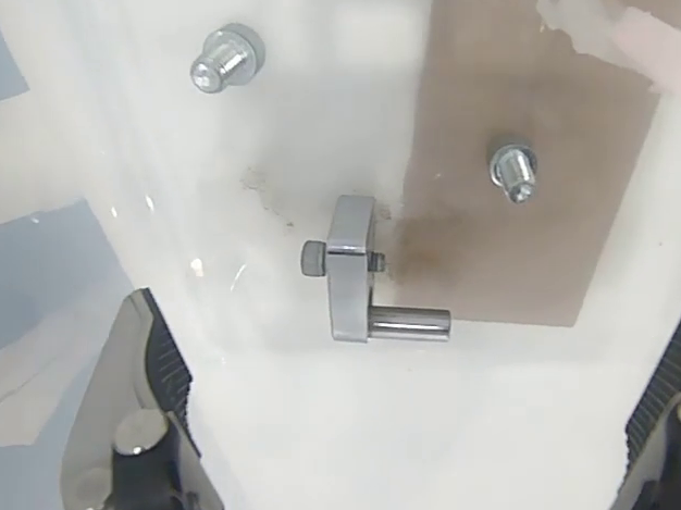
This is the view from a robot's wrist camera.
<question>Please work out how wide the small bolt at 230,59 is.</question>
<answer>13 mm.</answer>
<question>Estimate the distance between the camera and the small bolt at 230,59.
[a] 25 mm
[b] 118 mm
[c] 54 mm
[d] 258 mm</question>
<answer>b</answer>
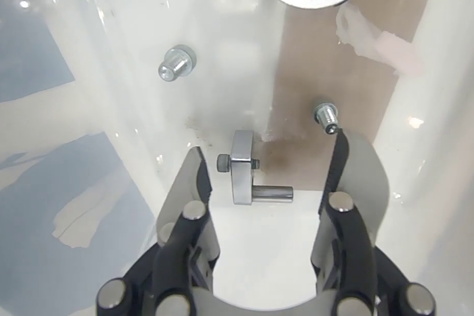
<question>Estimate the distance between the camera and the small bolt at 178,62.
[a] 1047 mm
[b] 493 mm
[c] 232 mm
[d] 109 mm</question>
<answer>d</answer>
